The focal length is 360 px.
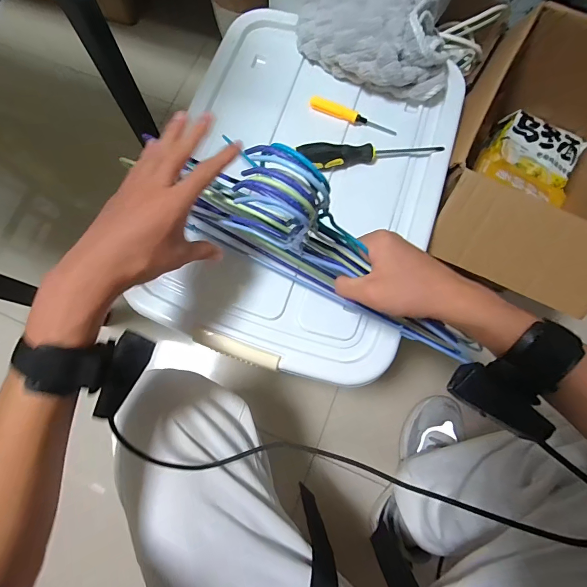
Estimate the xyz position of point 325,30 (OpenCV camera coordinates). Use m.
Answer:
(0.042, -0.364, 0.488)

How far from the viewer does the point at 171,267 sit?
30.4 centimetres

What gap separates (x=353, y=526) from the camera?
0.69 meters

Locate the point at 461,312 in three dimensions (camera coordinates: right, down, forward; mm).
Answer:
(134, 14, 302)

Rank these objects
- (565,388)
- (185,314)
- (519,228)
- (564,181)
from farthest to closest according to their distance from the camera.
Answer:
(564,181), (519,228), (185,314), (565,388)

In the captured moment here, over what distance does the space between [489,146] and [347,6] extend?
0.40 metres

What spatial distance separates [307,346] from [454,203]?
0.948ft

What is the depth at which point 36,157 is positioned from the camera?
159.1 cm

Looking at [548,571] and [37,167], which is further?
[37,167]

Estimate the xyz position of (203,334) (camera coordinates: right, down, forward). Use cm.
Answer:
(-11.4, 5.0, 45.0)

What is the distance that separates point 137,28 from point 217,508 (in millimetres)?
1096

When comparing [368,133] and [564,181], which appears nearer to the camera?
[368,133]

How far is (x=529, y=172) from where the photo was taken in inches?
28.11

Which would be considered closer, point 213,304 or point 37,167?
point 213,304

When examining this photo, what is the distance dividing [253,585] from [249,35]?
692 mm

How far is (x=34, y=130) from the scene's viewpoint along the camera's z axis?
5.030ft

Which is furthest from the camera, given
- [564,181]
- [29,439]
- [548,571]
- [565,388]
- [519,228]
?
[564,181]

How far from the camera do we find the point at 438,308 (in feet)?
1.00

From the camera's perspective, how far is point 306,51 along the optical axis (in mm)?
517

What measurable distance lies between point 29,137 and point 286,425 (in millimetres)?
1728

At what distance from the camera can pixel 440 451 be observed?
1.884 feet

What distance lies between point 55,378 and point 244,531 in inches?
10.24

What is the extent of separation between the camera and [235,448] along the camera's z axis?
1.364 feet
